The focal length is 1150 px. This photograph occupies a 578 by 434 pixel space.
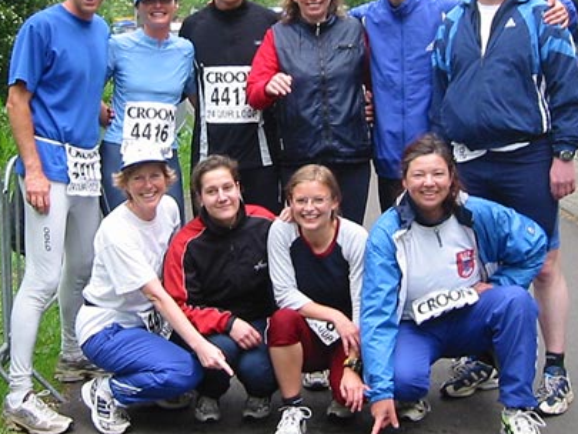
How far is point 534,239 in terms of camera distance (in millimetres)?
5046

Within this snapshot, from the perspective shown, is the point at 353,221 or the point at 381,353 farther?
the point at 353,221

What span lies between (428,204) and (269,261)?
78cm

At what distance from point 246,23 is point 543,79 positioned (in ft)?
5.19

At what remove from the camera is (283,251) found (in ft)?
16.9

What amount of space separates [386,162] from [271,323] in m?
1.10

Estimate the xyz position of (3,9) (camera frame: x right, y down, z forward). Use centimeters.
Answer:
(-422, -307, 1701)

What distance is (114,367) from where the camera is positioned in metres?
5.16

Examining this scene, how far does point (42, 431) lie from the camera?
5.16m

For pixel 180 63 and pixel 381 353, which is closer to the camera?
pixel 381 353

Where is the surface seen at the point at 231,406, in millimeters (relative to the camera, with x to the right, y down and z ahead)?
(-273, 905, 5550)

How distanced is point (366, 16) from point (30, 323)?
85.9 inches

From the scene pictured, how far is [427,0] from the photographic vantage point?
559 cm

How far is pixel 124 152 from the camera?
5.31m

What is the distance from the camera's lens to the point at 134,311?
5.32 m

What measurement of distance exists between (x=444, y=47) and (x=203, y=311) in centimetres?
164

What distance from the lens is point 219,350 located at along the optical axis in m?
5.07

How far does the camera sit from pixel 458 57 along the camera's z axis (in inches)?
204

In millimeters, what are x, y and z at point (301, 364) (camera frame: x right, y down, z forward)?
(57, 654, 5125)

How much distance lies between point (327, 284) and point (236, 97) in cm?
118
